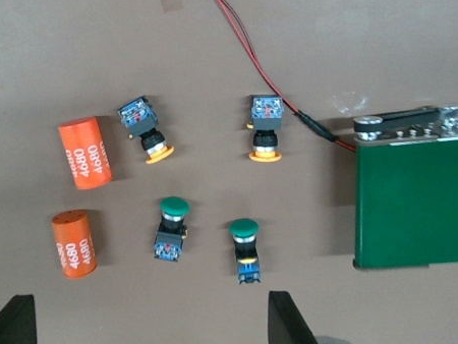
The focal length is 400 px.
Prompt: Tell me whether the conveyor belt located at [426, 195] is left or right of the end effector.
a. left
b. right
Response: b. right

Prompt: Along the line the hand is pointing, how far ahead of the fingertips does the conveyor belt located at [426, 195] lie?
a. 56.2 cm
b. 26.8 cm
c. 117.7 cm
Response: b. 26.8 cm

